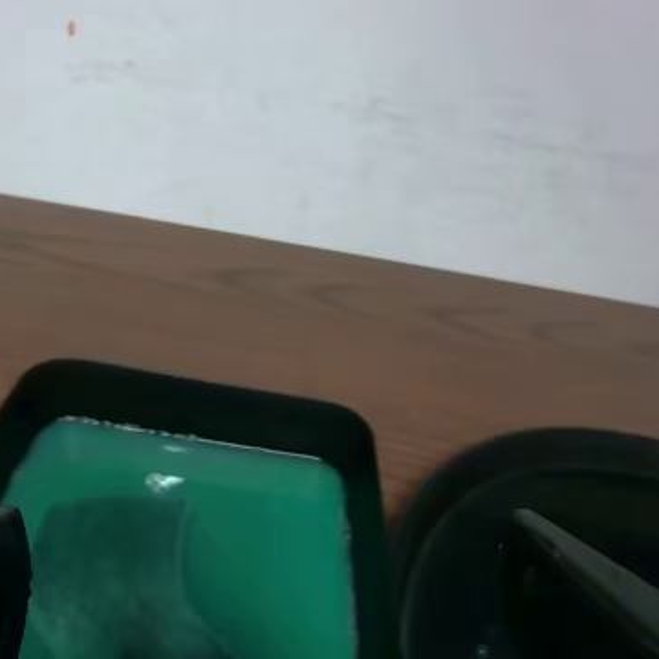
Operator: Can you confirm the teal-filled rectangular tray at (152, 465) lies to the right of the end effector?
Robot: Nope
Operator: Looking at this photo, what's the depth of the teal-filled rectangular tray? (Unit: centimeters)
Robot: 32.0cm
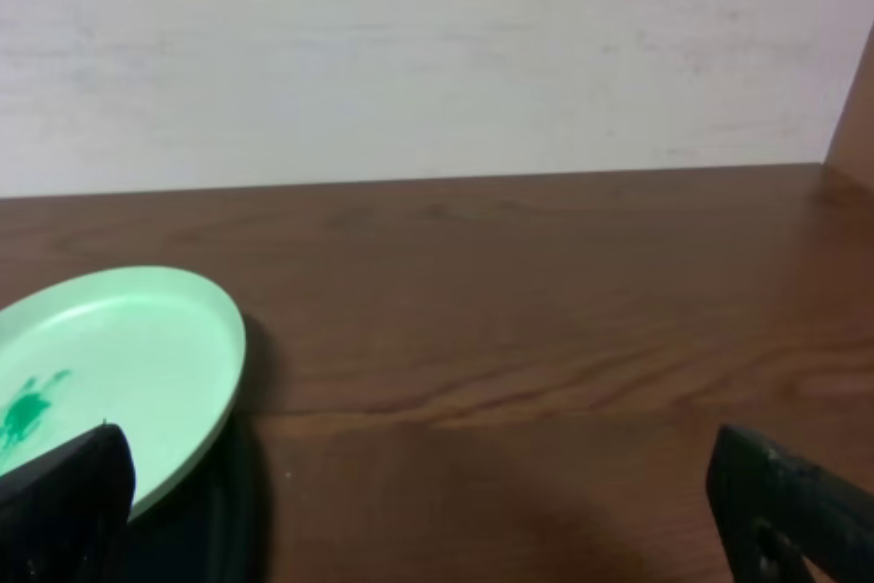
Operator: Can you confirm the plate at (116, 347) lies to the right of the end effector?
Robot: Nope
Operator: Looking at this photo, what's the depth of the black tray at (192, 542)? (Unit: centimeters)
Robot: 24.8cm
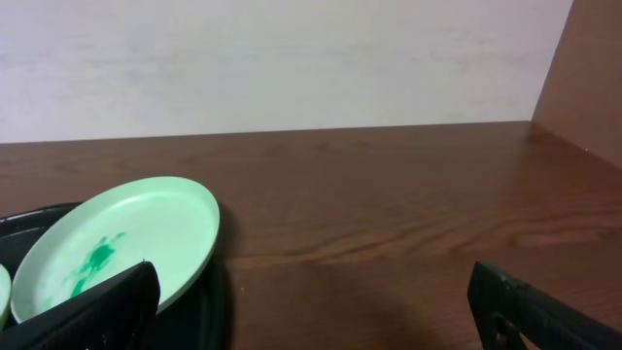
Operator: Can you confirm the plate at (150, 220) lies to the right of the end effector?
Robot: Nope
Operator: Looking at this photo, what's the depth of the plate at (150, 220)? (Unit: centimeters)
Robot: 34.1cm
